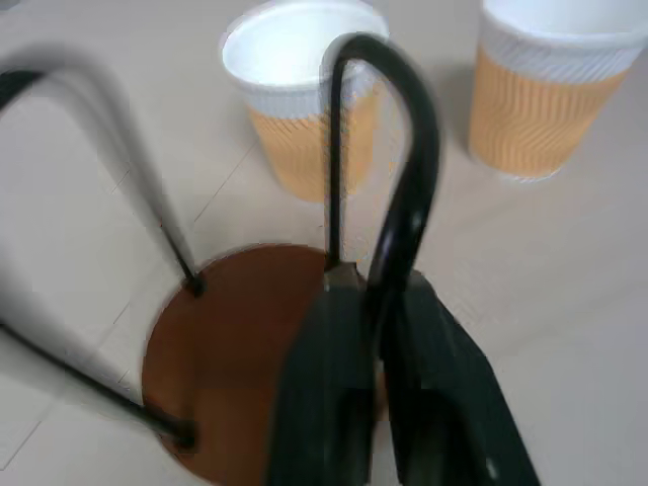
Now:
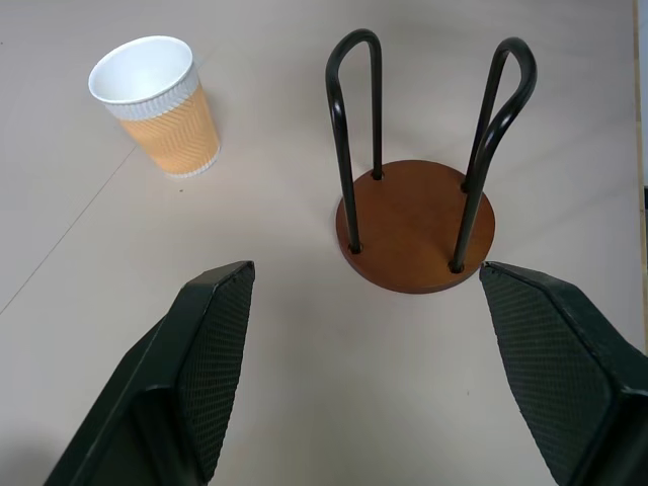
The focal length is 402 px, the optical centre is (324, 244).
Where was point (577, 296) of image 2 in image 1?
on the gripper
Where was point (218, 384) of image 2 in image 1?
on the gripper
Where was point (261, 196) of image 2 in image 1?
[441, 246]
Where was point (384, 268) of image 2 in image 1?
out of view
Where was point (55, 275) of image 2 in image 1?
[126, 348]
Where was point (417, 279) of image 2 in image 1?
out of view
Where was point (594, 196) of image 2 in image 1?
out of view
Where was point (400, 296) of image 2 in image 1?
out of view
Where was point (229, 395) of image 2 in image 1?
on the gripper
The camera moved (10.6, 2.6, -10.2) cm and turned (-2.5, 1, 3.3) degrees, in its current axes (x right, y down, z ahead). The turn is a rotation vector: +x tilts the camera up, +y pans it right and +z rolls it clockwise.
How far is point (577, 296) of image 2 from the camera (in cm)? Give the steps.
Match in image 1: it moves with the camera, so can't triangulate
Estimated depth ≈ 7.5 cm
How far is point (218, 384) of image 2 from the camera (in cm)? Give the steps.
Match in image 1: it moves with the camera, so can't triangulate
Estimated depth ≈ 7.5 cm
